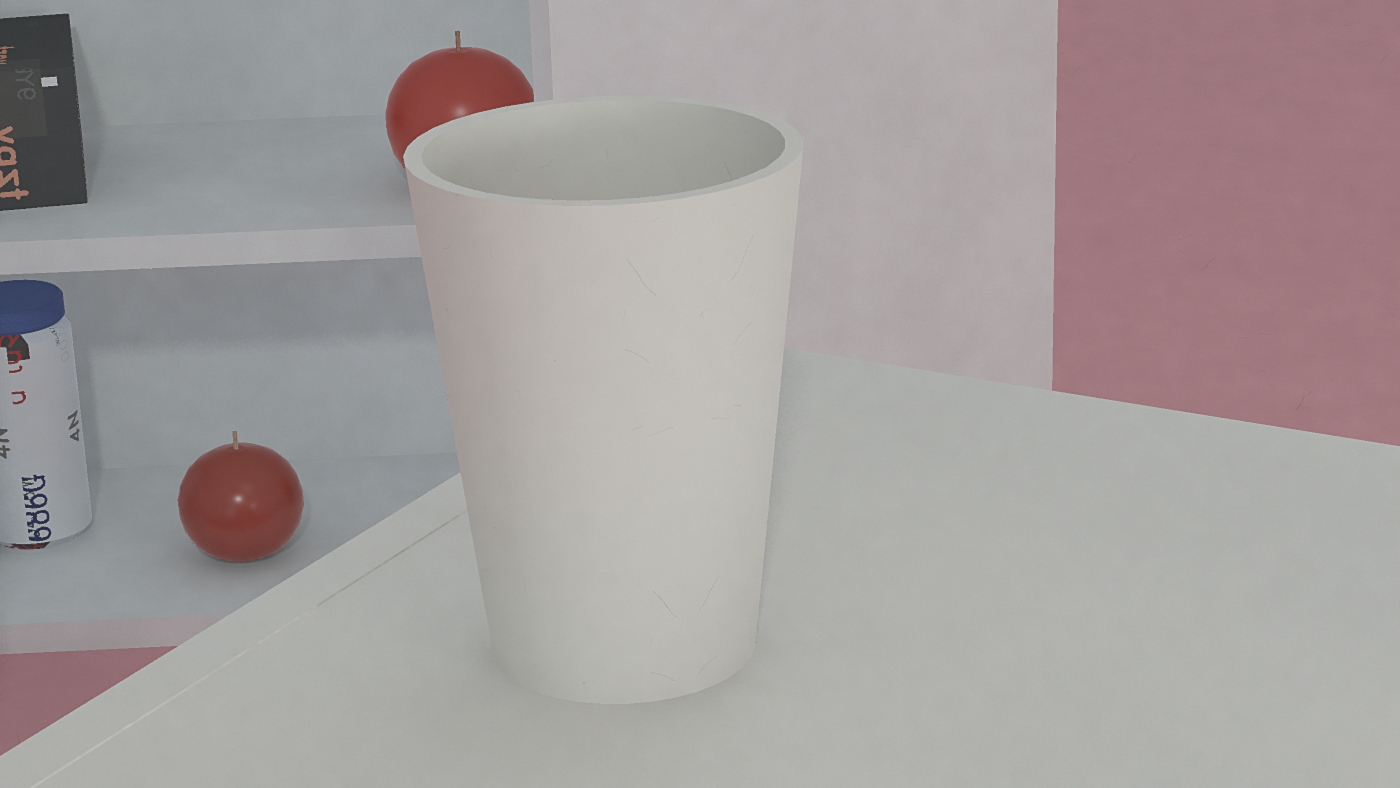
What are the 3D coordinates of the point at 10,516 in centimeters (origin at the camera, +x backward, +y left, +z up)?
(-163.1, 38.3, -6.8)

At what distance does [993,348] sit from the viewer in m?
1.48

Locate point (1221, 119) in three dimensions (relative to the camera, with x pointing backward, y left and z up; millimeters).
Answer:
(-2472, -439, 231)

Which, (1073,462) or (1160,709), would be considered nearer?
(1160,709)

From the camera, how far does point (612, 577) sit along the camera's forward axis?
489 mm

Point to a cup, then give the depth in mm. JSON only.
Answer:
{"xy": [613, 376], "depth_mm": 472}

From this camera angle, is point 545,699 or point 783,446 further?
point 783,446

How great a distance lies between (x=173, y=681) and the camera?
1.682 feet

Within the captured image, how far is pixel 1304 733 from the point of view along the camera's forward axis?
1.586 feet

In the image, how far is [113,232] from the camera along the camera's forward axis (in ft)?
4.88

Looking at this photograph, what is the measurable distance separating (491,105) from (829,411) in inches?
35.08

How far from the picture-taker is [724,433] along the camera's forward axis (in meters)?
0.48

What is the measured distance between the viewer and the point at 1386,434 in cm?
179.3

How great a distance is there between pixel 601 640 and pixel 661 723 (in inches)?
0.68

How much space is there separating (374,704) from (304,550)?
114.0cm

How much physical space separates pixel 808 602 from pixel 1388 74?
2.16 metres

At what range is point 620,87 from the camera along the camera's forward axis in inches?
50.53

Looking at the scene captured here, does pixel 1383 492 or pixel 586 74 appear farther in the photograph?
pixel 586 74
